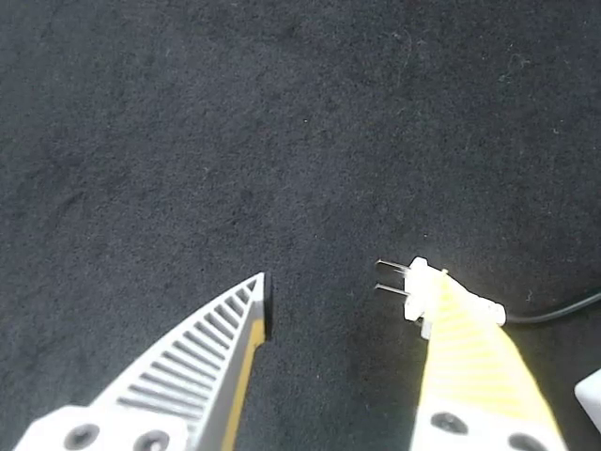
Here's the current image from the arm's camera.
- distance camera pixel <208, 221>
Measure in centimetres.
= 19.1
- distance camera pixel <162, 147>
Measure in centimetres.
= 20.2
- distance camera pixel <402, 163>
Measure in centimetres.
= 19.2
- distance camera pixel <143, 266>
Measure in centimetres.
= 18.8
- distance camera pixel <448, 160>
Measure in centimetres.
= 19.1
